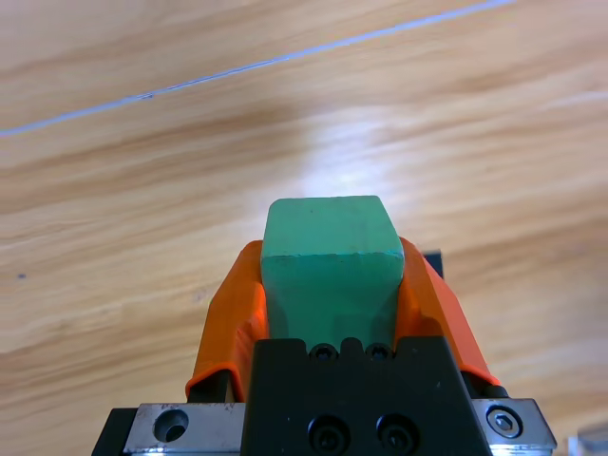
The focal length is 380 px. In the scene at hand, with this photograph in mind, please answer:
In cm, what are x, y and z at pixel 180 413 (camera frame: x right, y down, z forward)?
(-2.5, 3.8, 7.7)

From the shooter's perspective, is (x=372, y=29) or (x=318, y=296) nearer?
(x=318, y=296)

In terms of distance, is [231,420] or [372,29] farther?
[372,29]

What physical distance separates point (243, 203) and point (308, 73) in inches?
3.60

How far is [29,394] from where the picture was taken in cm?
29.0

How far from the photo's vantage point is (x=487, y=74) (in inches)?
9.21

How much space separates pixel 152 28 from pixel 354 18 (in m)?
0.115

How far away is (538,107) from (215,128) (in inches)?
8.32

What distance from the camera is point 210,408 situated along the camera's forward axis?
0.251 ft

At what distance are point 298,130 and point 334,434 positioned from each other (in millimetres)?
197

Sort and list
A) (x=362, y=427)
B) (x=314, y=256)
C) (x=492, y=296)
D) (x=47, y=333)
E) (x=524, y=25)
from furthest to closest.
1. (x=492, y=296)
2. (x=47, y=333)
3. (x=524, y=25)
4. (x=314, y=256)
5. (x=362, y=427)

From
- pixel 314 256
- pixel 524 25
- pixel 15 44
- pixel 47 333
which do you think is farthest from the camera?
pixel 47 333

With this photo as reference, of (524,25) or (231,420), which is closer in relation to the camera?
(231,420)

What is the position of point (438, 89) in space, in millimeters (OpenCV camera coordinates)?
(85, -89, 234)

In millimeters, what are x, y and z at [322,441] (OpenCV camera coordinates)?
(3, 38, 67)

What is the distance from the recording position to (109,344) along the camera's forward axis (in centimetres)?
28.0

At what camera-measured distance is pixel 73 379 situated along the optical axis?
0.947 feet

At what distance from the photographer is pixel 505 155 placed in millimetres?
255

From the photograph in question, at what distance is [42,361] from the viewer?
28.0cm

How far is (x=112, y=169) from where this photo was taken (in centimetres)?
23.3

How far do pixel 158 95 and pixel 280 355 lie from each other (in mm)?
195

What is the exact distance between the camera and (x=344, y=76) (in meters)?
0.226

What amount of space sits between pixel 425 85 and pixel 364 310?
0.173 metres
